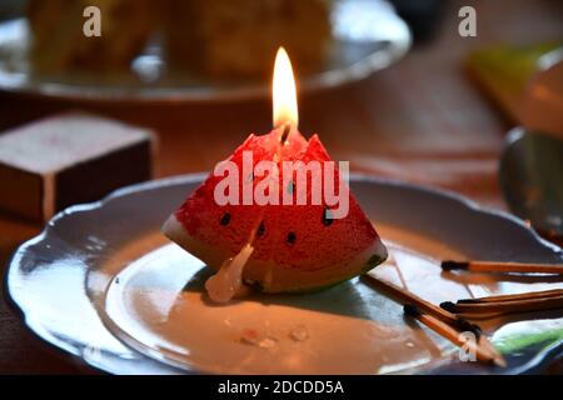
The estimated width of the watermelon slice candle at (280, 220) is six centimetres.
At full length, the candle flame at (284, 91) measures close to two centimetres.
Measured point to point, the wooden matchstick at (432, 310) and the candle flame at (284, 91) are seven centimetres apart.
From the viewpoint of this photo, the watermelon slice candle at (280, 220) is forty-two centimetres away.
